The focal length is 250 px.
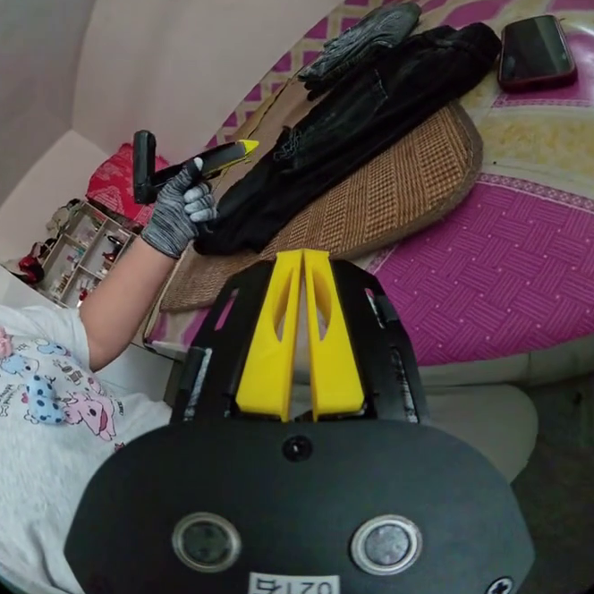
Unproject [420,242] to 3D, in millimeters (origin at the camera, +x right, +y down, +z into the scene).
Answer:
(104, -43, 194)

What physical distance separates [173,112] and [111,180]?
1120 millimetres

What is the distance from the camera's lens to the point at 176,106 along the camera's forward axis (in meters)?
1.953

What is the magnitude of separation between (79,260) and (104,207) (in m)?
0.688

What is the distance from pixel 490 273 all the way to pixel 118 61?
3.280m

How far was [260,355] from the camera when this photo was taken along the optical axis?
7.6 centimetres

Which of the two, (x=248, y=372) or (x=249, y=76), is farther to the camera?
(x=249, y=76)

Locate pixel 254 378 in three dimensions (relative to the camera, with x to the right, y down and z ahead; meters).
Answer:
(-0.012, 0.023, 0.070)

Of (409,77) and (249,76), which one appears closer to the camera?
(409,77)

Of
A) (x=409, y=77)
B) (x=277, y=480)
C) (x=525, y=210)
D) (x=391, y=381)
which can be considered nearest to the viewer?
(x=277, y=480)

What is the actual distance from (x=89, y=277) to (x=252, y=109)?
2.576 meters

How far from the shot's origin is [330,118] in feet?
1.352

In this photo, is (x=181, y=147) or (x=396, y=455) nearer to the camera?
(x=396, y=455)

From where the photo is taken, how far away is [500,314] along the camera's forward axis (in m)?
0.130

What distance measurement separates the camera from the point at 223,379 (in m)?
0.069

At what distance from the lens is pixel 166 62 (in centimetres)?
149.7

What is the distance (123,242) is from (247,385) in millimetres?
3340

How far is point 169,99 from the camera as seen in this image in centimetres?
187.8

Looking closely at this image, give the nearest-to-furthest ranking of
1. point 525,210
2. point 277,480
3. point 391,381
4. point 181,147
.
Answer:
point 277,480 → point 391,381 → point 525,210 → point 181,147

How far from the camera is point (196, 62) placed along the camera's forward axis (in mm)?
1508

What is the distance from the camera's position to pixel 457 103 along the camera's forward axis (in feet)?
0.635

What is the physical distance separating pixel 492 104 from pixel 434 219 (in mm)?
168

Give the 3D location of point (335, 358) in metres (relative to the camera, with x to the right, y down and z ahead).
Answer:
(0.011, 0.018, 0.074)
